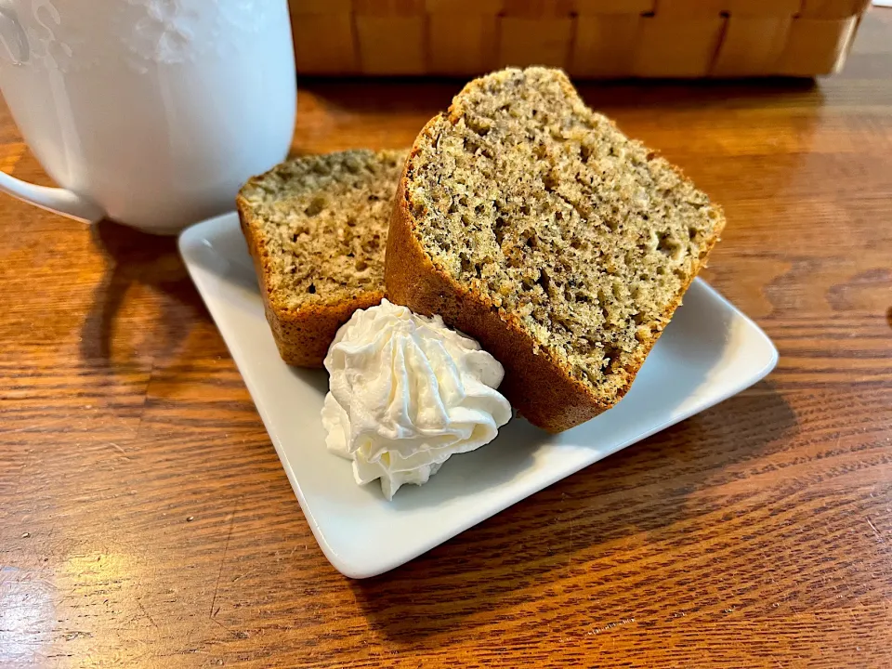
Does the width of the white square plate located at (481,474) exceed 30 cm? No.
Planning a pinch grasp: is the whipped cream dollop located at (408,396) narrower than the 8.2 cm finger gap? Yes.
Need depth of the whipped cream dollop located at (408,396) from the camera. Approximately 26.1 cm.
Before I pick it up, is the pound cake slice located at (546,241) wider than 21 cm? No.
